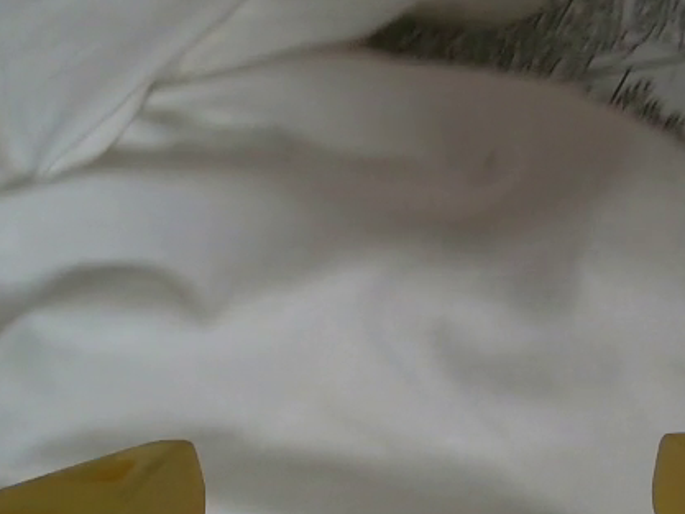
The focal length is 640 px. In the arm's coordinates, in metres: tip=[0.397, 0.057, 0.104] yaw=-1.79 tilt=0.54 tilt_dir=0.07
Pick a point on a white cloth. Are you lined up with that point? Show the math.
White cloth: at (427, 298)
Going straight down, the gripper lands at: (477, 373)
Error right in the image ≈ -0.013 m
Error up in the image ≈ 0.021 m
Image right, in the arm's axes = (cos(yaw), sin(yaw)) = (cos(-1.79), sin(-1.79)) = (-0.217, -0.976)
Image up, in the arm's axes = (-sin(yaw), cos(yaw)) = (0.976, -0.217)
Move = error right × image right + error up × image up = -0.013 × (-0.217, -0.976) + 0.021 × (0.976, -0.217) = (0.023, 0.008) m
Goal = tip + move = (0.397, 0.057) + (0.023, 0.008) = (0.420, 0.065) m
Length of the move = √(0.023² + 0.008²) = 0.024 m
Lined up (within 0.02 m)? 0.024 ≥ 0.02, so no
